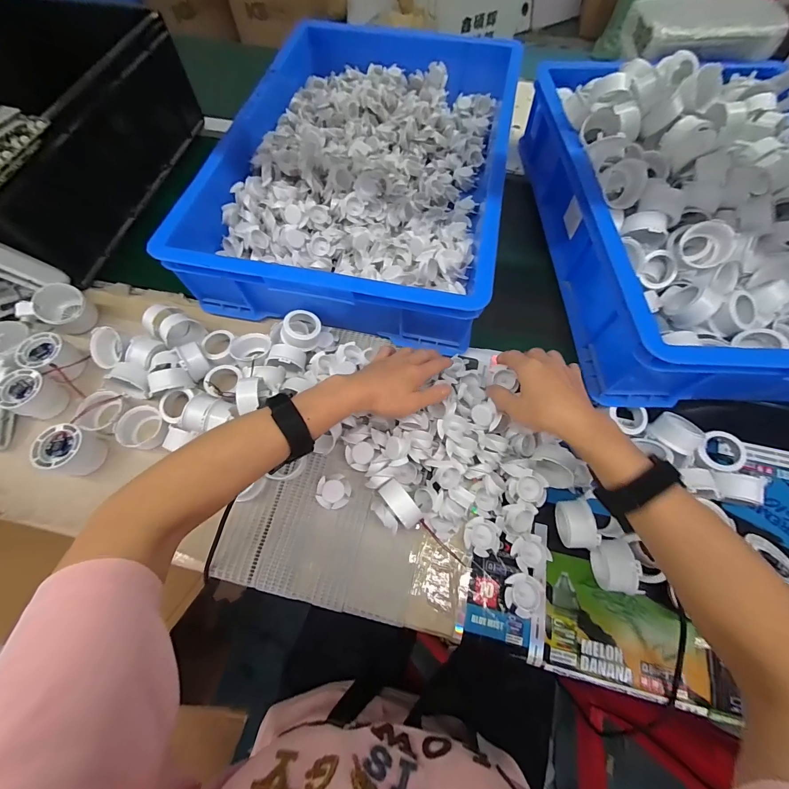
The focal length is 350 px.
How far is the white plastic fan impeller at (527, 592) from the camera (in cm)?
37.3
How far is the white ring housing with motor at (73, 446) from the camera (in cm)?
42.0
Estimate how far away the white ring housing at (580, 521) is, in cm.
37.9
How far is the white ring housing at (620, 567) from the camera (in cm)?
36.5
